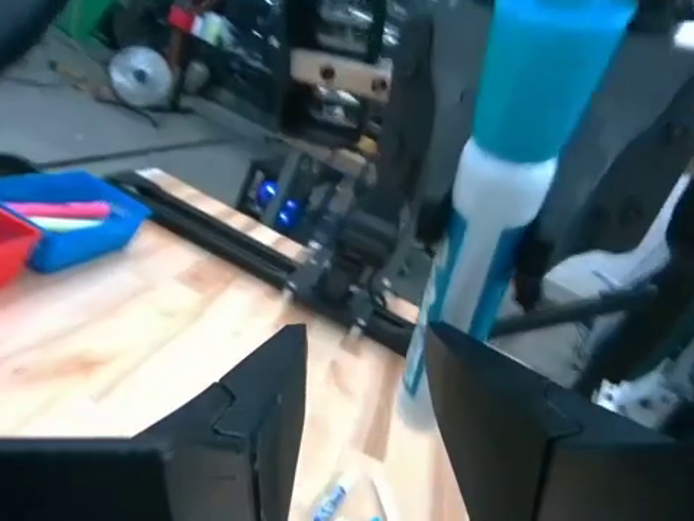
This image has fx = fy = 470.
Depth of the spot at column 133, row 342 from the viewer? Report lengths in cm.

44.3 cm

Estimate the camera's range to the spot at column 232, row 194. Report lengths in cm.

326.6 cm

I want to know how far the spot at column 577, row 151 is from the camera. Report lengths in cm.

10.6 cm

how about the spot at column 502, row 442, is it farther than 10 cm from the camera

no

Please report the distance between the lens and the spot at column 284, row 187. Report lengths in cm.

207.3 cm

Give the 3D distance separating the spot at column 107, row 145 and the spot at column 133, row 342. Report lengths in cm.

325.3 cm

